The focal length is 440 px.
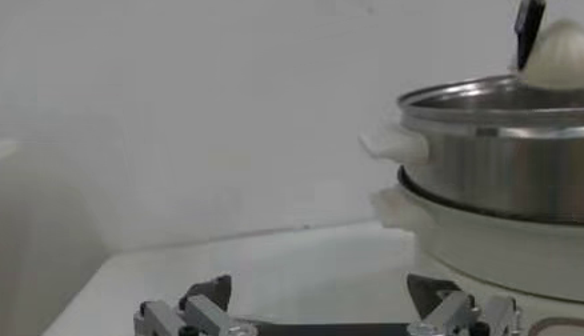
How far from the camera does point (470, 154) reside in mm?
300

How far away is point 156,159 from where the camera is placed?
68.3 cm

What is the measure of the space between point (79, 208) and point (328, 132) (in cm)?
41.5

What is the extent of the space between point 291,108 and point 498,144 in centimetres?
41.8

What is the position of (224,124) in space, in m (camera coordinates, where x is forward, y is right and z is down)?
(0.673, -0.103, -0.066)

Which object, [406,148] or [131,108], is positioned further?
[131,108]

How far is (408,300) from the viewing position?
47.7 cm

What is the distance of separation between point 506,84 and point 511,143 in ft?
0.79

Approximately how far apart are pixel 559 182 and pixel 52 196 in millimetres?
694

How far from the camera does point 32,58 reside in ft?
2.11

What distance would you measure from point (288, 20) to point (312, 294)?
383 mm

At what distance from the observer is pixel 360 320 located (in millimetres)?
453

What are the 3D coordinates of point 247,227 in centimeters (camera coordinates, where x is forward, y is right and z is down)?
(71.3, -7.3, 9.7)

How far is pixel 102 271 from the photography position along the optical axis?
2.139 ft

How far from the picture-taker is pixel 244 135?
0.68m

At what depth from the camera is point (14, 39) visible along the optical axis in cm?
63.5

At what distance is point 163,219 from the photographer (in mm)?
707

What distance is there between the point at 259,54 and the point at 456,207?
42.0 centimetres

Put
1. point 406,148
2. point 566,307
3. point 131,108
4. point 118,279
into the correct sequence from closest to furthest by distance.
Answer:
point 566,307 → point 406,148 → point 118,279 → point 131,108

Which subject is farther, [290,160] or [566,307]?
[290,160]

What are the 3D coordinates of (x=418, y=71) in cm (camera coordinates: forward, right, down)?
(66.1, 19.0, -14.5)

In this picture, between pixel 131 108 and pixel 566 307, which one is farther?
pixel 131 108

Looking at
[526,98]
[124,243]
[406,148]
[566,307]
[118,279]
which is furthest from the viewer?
[124,243]
